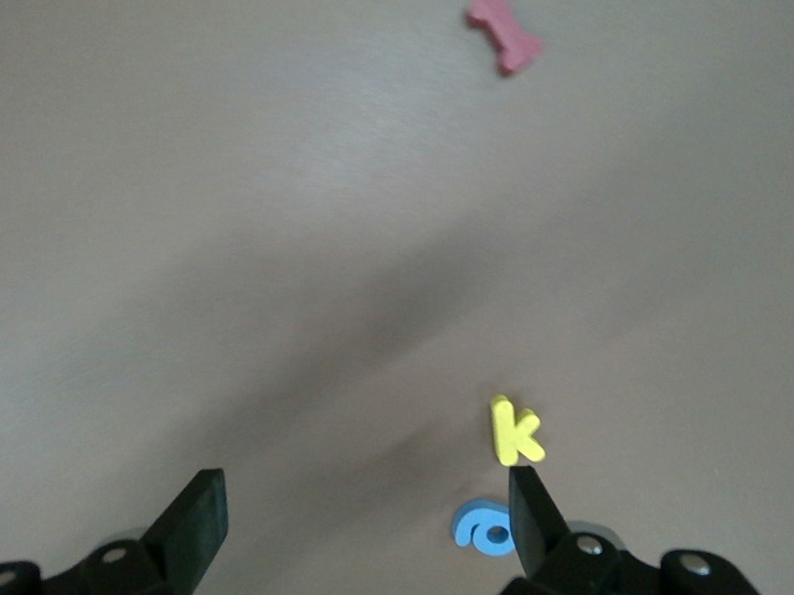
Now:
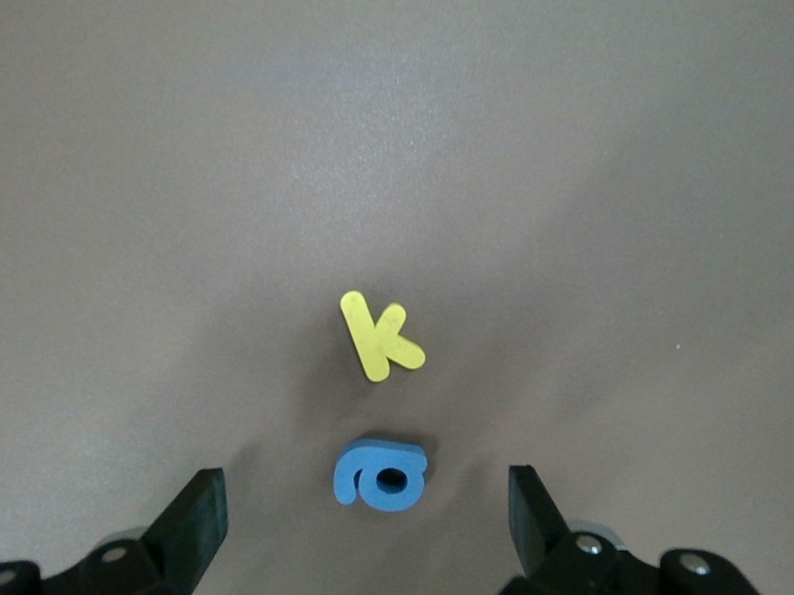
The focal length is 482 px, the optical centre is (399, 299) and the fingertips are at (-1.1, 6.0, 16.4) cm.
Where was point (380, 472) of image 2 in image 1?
[491, 527]
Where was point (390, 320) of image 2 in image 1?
[527, 425]
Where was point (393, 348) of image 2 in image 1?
[523, 444]
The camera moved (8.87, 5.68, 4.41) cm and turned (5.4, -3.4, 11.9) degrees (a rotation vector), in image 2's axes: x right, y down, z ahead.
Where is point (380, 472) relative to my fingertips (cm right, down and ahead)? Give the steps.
Same point in image 1: (491, 527)
Lens distortion: small
With the camera's turn undone = (491, 527) rotated by (-5.4, 3.4, -11.9) degrees = (579, 560)
Parallax in x = 579 − 380 = 199 px
Pixels from centre = 579 − 399 = 180 px
Depth = (focal length × move right − pixels from centre × move ahead) ÷ parallax = (482 × 8.87 − 180 × 4.41) ÷ 199 = (4275.34 − 793.8) ÷ 199 = 3481.54 ÷ 199 = 17.5 cm
Right of the camera = (x − centre x) × depth ÷ focal length = (380 − 399) × 17.5 ÷ 482 = -0.7 cm
Down from the camera = (y − centre y) × depth ÷ focal length = (472 − 299) × 17.5 ÷ 482 = 6.3 cm
From the fingertips = (right, down, depth) − fingertips = (-0.7, 6.3, 17.5) − (-1.1, 6.0, 16.4) = (0.4, 0.3, 1.1) cm
Is that point where the fingertips would close? maybe
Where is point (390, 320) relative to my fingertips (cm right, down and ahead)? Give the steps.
Same point in image 1: (527, 425)
Lens distortion: small
With the camera's turn undone = (527, 425) rotated by (-5.4, 3.4, -11.9) degrees = (591, 444)
Parallax in x = 591 − 390 = 201 px
Pixels from centre = 591 − 399 = 192 px
Depth = (focal length × move right − pixels from centre × move ahead) ÷ parallax = (482 × 8.87 − 192 × 4.41) ÷ 201 = (4275.34 − 846.72) ÷ 201 = 3428.62 ÷ 201 = 17.1 cm
Right of the camera = (x − centre x) × depth ÷ focal length = (390 − 399) × 17.1 ÷ 482 = -0.3 cm
Down from the camera = (y − centre y) × depth ÷ focal length = (320 − 299) × 17.1 ÷ 482 = 0.7 cm
From the fingertips = (right, down, depth) − fingertips = (-0.3, 0.7, 17.1) − (-1.1, 6.0, 16.4) = (0.8, -5.3, 0.7) cm
Is that point where the fingertips would close? no
